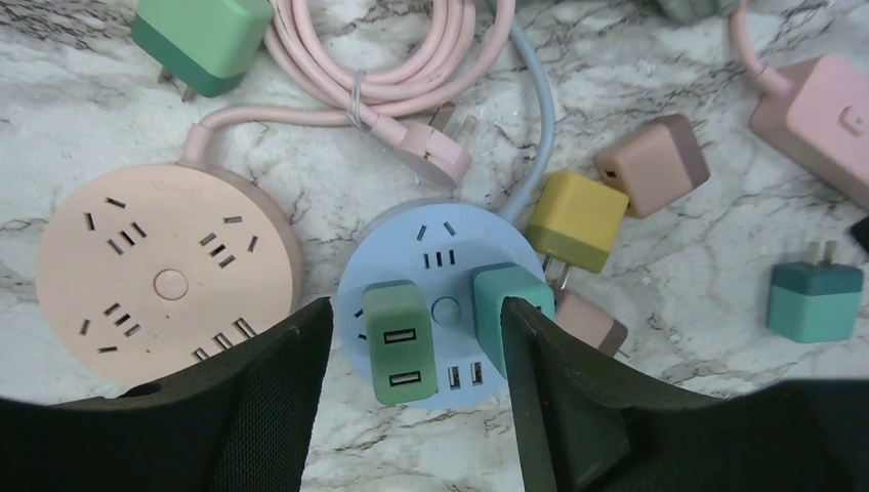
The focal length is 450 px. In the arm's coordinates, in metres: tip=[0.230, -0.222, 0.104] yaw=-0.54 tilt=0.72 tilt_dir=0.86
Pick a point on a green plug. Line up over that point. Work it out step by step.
Green plug: at (394, 301)
Going straight down, the gripper lands at: (401, 267)
Error right in the picture ≈ -0.005 m
Error up in the picture ≈ -0.007 m
Picture right, in the arm's axes = (cos(yaw), sin(yaw)) = (cos(-0.54), sin(-0.54)) = (0.858, -0.514)
Picture up, in the arm's axes = (-sin(yaw), cos(yaw)) = (0.514, 0.858)
Move = error right * picture right + error up * picture up = -0.005 * (0.858, -0.514) + (-0.007) * (0.514, 0.858) = (-0.008, -0.003) m
Target = tip + move = (0.230, -0.222) + (-0.008, -0.003) = (0.222, -0.225) m
Length of the move = sqrt((-0.008)^2 + (-0.003)^2) = 0.009 m
Lined up already (within 0.02 m)? 0.009 < 0.02, so yes
